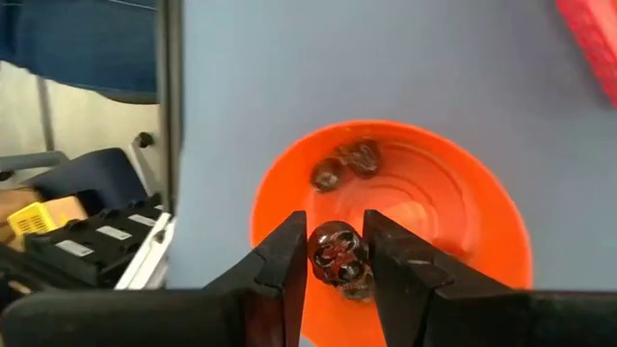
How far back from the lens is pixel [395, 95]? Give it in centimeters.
roughly 15.6 cm

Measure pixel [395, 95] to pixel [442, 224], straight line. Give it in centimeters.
roughly 6.9 cm

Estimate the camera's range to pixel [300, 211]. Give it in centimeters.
roughly 10.1 cm

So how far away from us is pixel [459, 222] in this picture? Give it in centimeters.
roughly 15.4 cm

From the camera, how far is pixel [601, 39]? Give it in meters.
roughly 0.098 m

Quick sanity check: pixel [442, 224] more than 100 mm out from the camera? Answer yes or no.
yes

